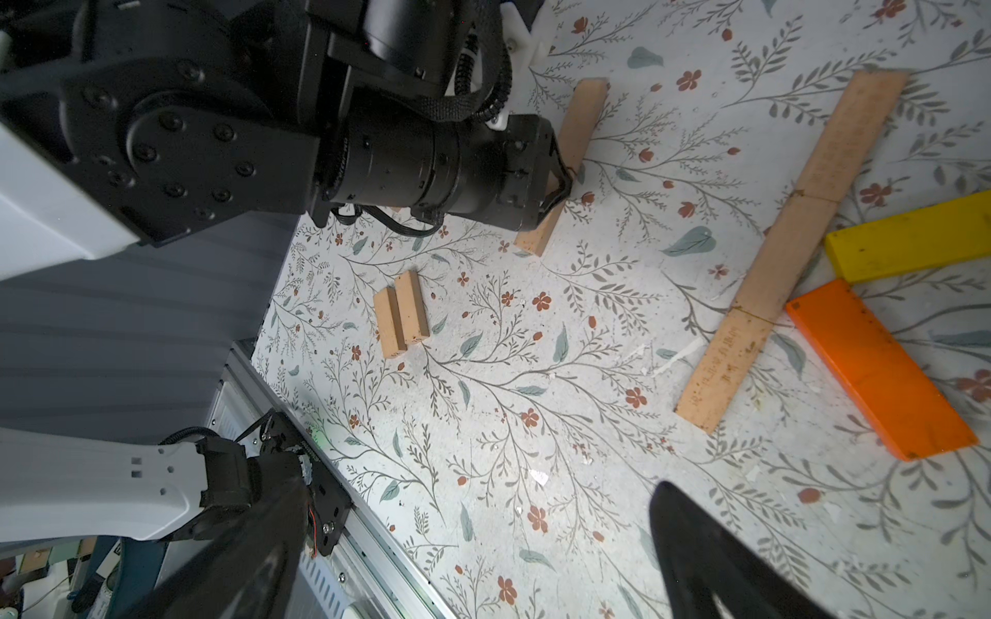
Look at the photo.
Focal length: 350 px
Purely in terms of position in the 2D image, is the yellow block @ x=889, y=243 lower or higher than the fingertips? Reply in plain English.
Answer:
In the 2D image, the yellow block @ x=889, y=243 appears higher than the fingertips.
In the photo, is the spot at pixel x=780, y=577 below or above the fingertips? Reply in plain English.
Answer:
The spot at pixel x=780, y=577 appears below the fingertips in the photo.
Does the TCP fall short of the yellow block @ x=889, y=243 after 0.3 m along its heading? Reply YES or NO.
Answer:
NO
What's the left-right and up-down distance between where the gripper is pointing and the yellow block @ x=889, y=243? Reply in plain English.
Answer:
Needs 0.224 m right and 0.030 m up to point at the yellow block @ x=889, y=243.
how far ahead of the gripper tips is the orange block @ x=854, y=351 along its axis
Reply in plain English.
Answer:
0.100 m more.
